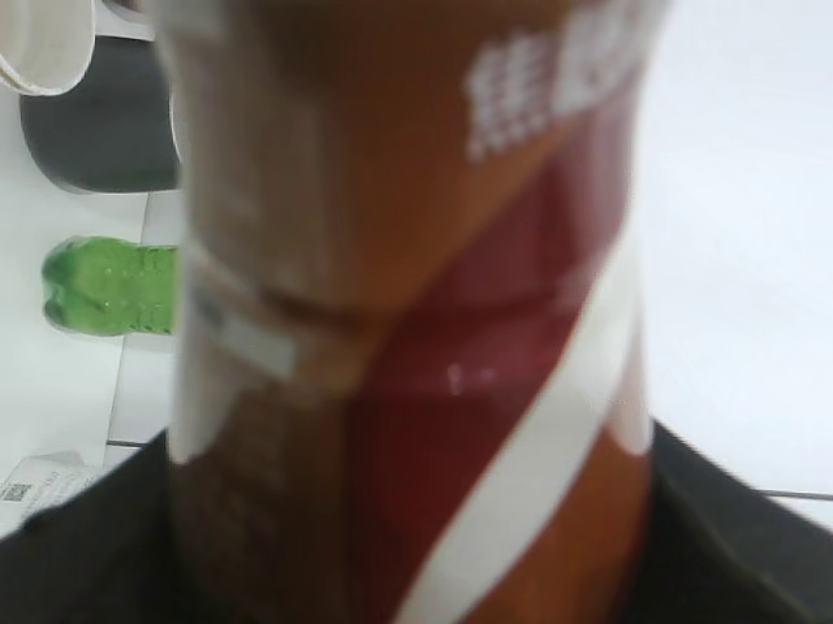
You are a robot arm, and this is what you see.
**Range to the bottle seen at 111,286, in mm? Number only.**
370

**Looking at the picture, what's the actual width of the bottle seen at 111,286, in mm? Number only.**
75

